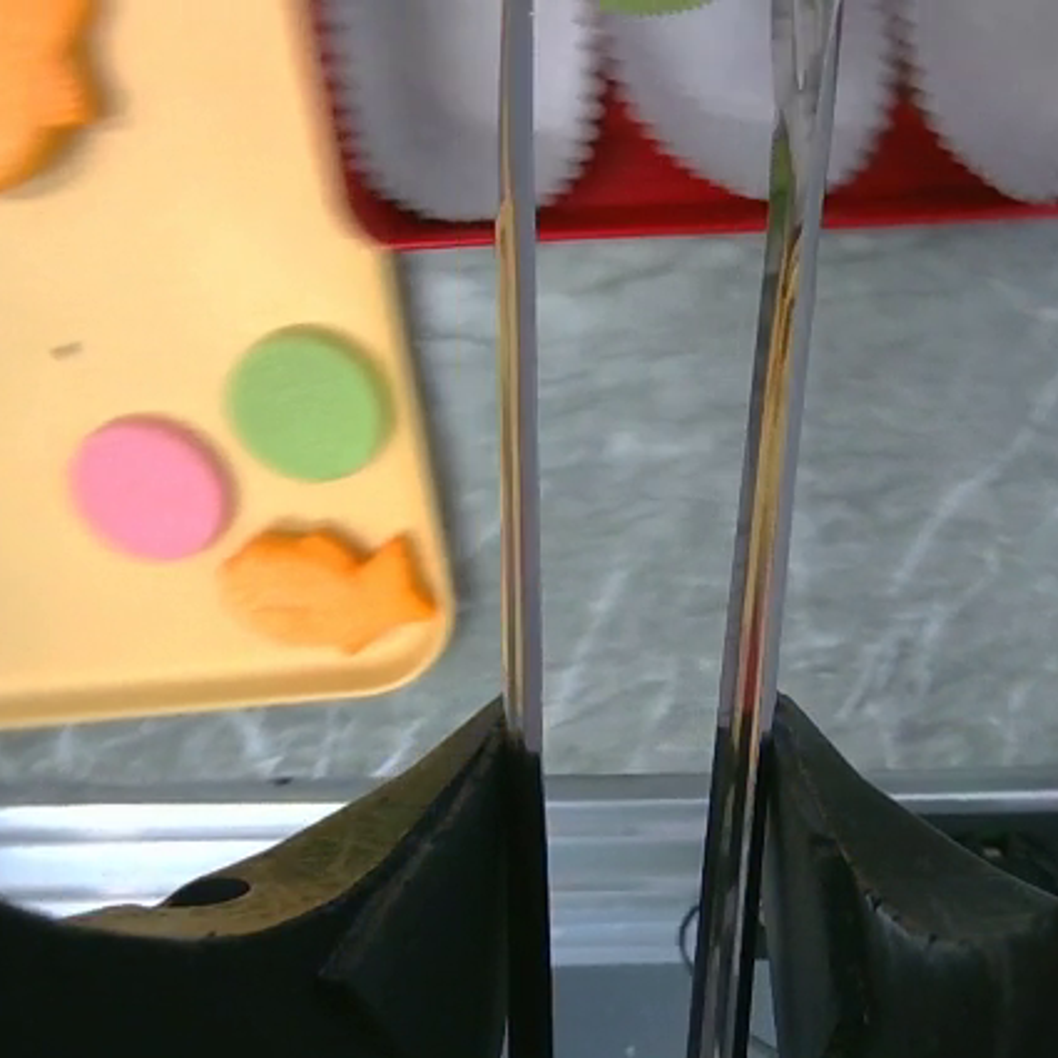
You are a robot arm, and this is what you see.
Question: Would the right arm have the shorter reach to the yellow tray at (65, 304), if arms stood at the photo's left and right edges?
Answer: no

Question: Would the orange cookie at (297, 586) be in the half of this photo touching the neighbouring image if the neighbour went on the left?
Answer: yes

